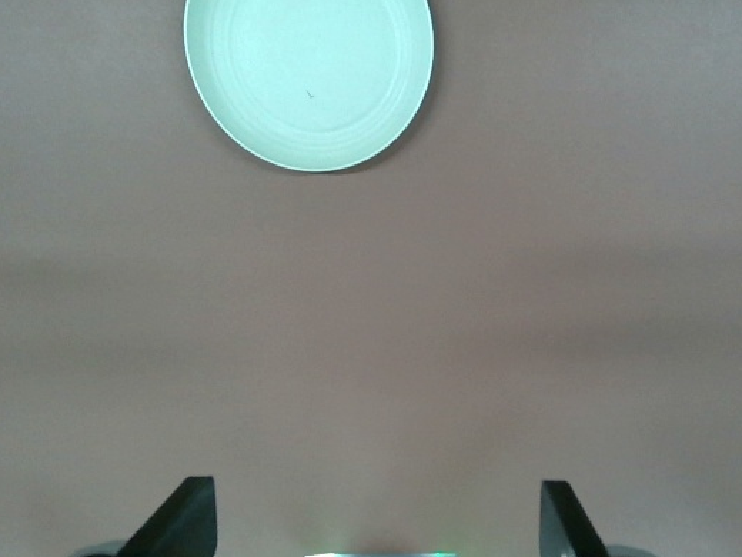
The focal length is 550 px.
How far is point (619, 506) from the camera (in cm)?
69.6
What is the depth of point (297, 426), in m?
0.650
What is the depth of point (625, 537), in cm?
71.3
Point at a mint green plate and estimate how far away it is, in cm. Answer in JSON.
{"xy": [310, 37], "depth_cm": 51.8}
